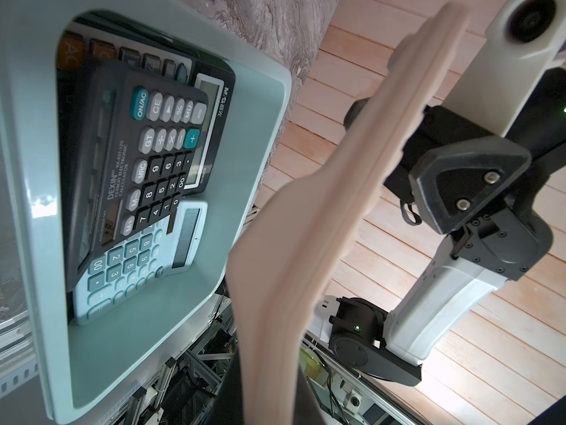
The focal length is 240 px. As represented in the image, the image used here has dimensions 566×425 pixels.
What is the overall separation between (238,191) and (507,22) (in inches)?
9.52

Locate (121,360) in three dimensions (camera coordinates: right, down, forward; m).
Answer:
(-0.160, 0.137, 0.219)

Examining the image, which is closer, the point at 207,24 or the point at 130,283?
the point at 207,24

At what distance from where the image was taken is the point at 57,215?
93mm

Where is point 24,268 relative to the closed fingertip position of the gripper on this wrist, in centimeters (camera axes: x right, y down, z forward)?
(-10.9, -2.9, 0.3)

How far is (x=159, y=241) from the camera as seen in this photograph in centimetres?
25.6

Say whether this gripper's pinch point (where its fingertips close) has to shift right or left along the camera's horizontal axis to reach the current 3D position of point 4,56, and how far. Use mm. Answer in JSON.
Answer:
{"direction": "left", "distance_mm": 71}

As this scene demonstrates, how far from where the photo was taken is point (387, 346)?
0.373 metres

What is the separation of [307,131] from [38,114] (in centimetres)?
68.4

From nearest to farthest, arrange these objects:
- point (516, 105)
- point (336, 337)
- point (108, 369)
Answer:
point (516, 105), point (108, 369), point (336, 337)

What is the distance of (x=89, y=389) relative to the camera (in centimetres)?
18.9

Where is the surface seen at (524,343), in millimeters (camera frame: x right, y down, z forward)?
(611, 313, 653)

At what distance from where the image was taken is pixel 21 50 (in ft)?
0.206

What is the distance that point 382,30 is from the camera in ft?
1.989

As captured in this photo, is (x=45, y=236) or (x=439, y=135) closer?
(x=45, y=236)

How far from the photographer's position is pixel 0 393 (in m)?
0.259

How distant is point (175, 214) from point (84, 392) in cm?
16.7

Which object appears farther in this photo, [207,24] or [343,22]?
[343,22]

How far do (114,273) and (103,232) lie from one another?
92mm

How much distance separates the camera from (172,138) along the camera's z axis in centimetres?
17.7

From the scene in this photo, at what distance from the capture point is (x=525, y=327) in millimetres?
647

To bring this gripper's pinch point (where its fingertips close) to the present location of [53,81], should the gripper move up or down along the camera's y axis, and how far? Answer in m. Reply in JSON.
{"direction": "up", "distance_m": 0.093}

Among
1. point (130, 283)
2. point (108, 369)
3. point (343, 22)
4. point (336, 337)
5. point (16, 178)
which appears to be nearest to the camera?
point (16, 178)

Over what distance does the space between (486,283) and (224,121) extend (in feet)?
1.083

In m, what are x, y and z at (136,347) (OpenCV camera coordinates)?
(-0.154, 0.132, 0.234)

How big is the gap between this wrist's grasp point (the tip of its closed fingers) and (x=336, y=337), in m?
0.343

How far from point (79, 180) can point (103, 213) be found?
3.2 centimetres
